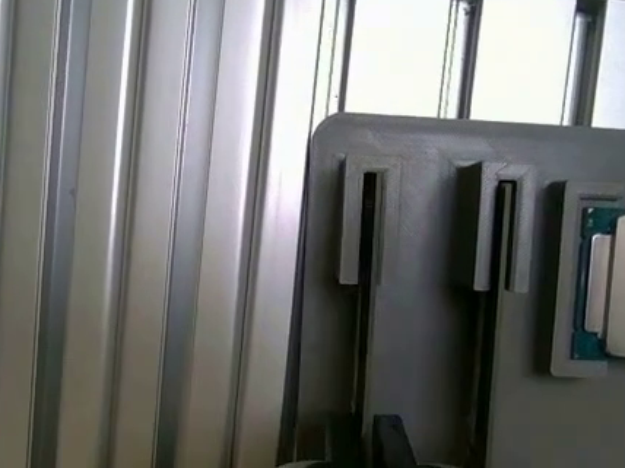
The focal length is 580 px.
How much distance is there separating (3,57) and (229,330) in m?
0.11

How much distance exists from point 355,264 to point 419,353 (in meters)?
0.04

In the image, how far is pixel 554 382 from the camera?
0.580 feet

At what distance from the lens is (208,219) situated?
0.18 meters

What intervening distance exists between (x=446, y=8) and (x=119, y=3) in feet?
0.34

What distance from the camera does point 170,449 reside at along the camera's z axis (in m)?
0.18

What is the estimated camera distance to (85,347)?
0.600ft

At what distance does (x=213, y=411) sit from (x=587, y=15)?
177 mm

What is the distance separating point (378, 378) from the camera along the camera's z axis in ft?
0.58

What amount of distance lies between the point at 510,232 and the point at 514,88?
5.6 cm

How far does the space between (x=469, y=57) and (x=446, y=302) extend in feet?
0.26

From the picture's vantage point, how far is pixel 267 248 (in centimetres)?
18.4

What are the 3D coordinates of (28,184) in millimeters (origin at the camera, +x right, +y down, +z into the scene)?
(-90, -16, 183)

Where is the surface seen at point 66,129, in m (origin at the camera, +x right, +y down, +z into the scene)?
(-0.078, -0.033, 0.185)

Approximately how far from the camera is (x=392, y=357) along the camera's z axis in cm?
17.6

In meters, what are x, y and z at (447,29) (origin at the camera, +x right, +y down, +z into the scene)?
(0.043, -0.065, 0.186)

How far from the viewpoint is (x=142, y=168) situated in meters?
0.18

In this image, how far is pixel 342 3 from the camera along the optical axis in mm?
187
